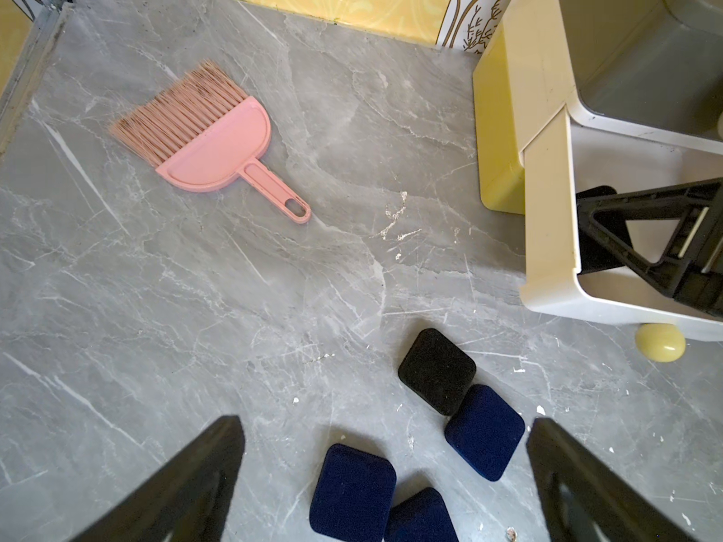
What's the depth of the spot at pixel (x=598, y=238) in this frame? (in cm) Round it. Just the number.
21
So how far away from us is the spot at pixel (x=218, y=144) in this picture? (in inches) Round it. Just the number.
12
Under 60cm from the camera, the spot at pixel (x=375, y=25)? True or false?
true
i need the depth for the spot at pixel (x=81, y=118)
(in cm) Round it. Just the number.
31
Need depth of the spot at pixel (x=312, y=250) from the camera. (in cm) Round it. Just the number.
30
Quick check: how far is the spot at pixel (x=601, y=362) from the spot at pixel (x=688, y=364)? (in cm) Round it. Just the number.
12
